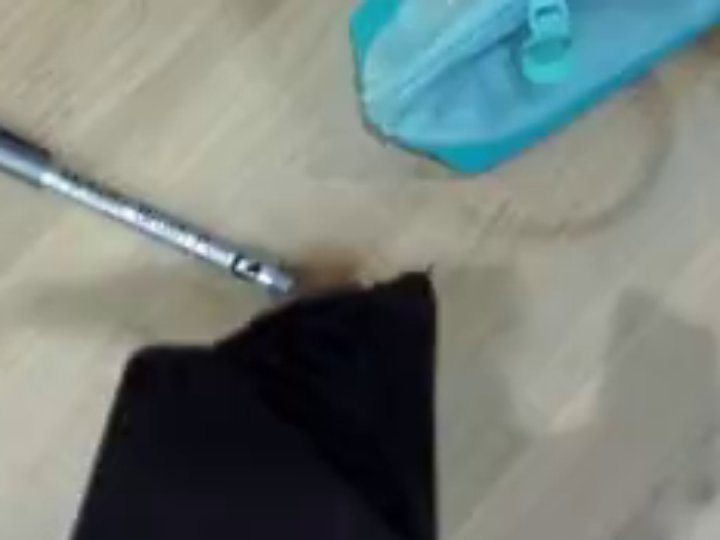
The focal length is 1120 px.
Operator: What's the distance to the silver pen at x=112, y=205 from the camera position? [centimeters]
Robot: 40.8 cm
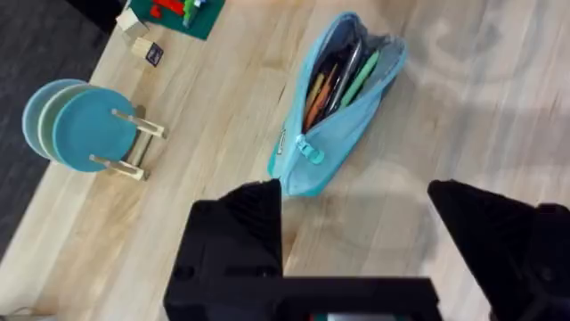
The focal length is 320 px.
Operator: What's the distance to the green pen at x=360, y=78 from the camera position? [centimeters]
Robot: 39.8 cm
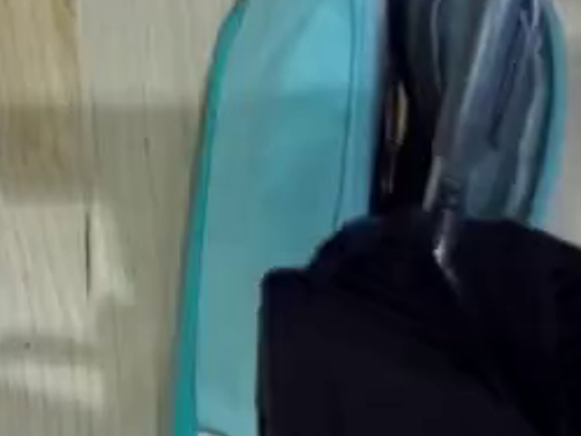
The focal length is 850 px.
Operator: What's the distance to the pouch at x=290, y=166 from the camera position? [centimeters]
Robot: 23.9 cm
